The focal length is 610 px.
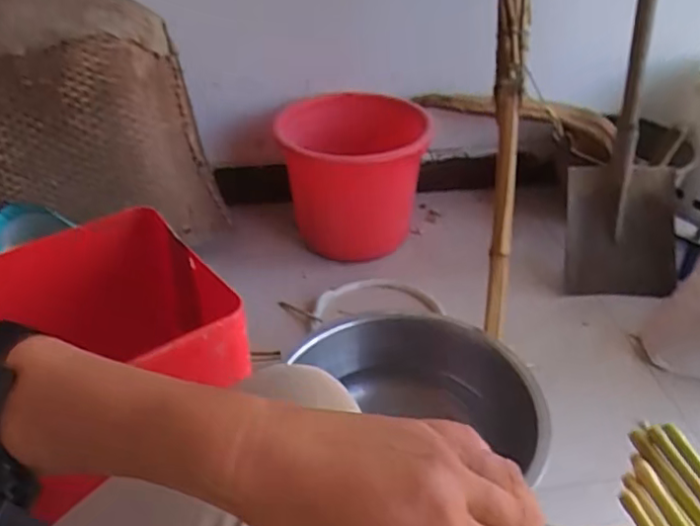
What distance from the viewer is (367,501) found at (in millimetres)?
228

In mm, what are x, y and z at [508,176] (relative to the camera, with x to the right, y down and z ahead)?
(265, -144, 1009)

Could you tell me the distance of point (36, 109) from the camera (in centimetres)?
118.2

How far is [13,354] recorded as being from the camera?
27.0cm

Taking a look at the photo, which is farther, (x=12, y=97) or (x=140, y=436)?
(x=12, y=97)

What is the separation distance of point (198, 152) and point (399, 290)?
54.0cm

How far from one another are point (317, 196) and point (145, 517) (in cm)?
95.7

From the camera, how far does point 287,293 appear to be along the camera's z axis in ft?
3.99

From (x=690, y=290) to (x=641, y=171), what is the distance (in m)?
0.33

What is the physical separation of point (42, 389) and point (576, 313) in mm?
1124

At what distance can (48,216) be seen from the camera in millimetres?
1135

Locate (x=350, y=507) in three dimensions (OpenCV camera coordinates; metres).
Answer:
(0.000, 0.093, 0.230)

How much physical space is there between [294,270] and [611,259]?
0.69m

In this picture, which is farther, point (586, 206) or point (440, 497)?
point (586, 206)

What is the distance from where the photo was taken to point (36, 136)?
3.948ft

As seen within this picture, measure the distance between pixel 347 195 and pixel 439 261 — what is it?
11.11 inches

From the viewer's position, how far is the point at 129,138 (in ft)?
4.06

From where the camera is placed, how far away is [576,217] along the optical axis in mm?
1301

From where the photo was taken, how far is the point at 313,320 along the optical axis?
116.3 cm

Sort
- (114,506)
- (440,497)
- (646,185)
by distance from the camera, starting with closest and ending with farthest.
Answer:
(440,497), (114,506), (646,185)

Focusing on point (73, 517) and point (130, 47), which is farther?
point (130, 47)

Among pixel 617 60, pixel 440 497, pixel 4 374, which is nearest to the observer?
pixel 440 497

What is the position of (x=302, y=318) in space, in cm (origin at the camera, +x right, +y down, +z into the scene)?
(-9.4, 11.1, 120.3)
